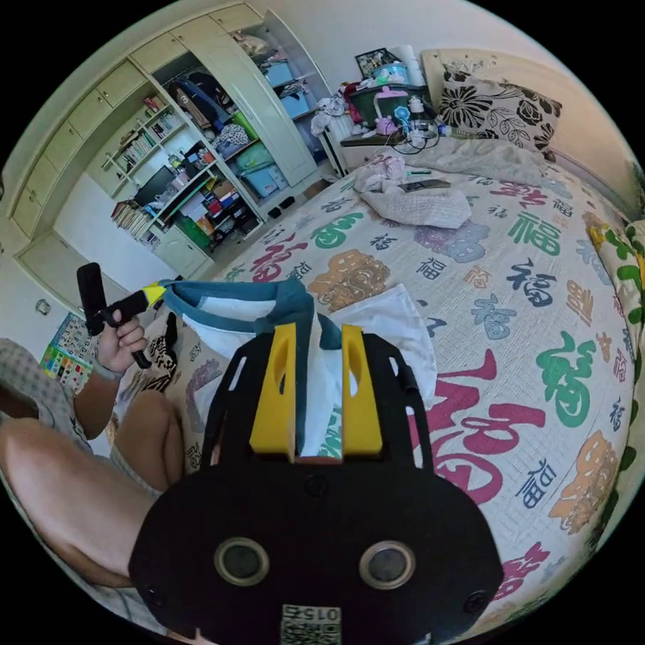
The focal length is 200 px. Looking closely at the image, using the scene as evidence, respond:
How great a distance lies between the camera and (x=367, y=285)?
0.436m

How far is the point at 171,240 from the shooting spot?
5.713 feet

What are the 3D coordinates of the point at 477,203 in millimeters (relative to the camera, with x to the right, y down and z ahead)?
(461, -356, 434)

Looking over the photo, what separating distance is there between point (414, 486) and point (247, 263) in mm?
832

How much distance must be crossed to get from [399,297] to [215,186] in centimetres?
243.6

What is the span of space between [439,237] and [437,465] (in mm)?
481

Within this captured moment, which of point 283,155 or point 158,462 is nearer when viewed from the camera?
point 158,462

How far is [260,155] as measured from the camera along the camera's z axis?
1.679 metres

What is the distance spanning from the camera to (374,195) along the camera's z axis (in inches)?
20.98

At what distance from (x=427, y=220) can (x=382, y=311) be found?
26.9cm

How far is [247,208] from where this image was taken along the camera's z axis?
197.5 centimetres

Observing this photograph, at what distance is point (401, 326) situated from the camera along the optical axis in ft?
1.146

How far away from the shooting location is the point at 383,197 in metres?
0.505

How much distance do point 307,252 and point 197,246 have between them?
84.37 inches

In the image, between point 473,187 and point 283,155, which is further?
point 283,155

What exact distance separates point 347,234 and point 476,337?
44.5 centimetres

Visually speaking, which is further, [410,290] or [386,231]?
[386,231]

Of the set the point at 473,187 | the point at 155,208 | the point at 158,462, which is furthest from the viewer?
the point at 155,208

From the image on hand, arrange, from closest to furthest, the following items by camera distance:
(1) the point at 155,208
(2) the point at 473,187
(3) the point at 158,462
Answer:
(3) the point at 158,462 → (2) the point at 473,187 → (1) the point at 155,208

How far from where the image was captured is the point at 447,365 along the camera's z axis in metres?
0.284

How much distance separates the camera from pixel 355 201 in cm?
66.4

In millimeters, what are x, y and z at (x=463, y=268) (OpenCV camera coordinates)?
(296, -115, 358)

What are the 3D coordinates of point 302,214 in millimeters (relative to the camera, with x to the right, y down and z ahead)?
(-84, -460, 790)
